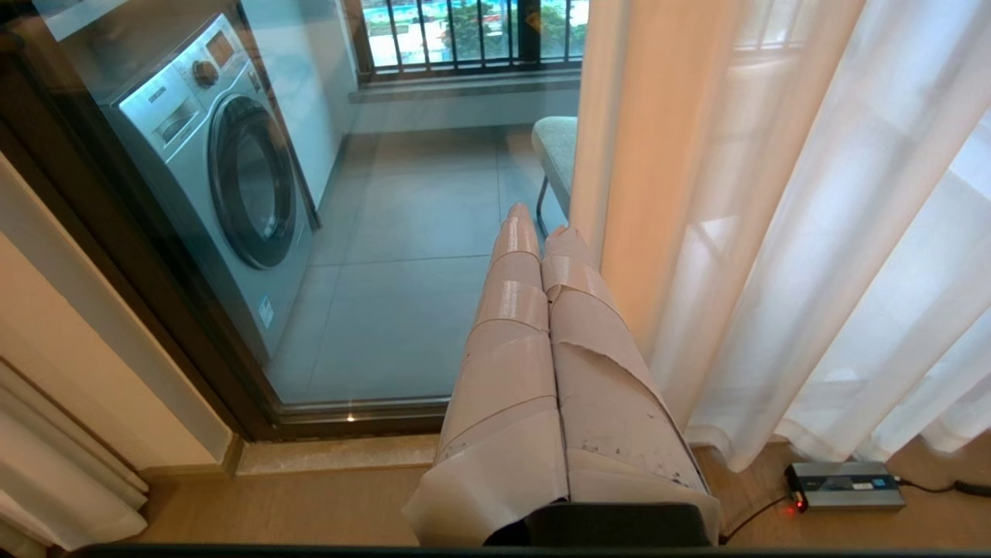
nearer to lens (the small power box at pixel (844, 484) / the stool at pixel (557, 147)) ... The stool.
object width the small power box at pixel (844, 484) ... 10 centimetres.
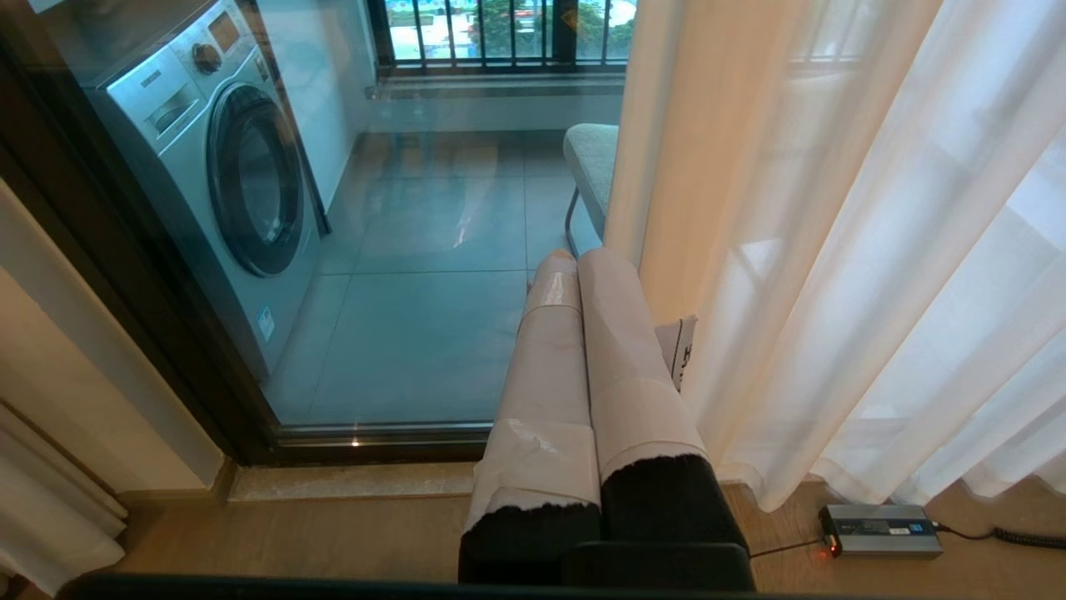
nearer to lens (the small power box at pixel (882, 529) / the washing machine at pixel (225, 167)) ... The washing machine.
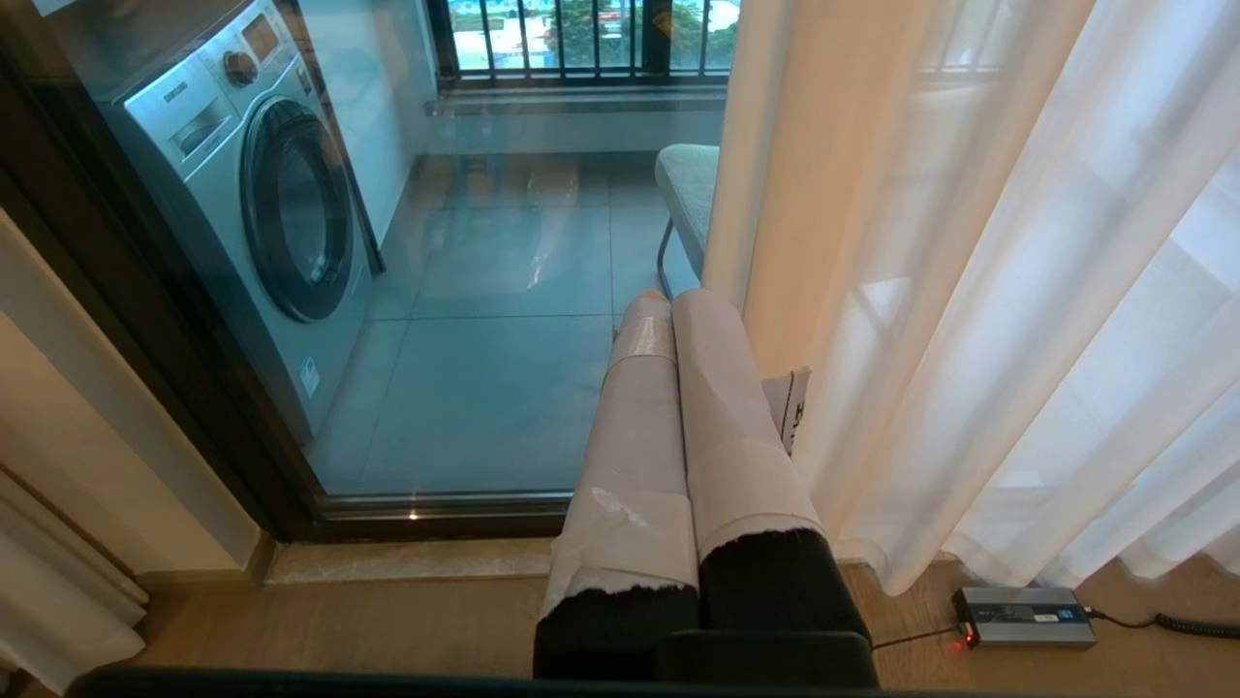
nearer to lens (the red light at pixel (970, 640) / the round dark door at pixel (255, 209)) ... The round dark door.
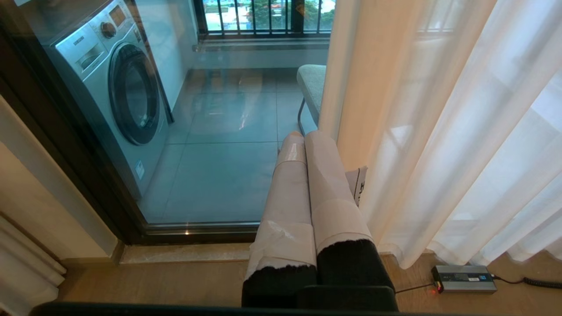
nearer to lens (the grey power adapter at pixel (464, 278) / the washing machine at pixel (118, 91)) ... The washing machine.
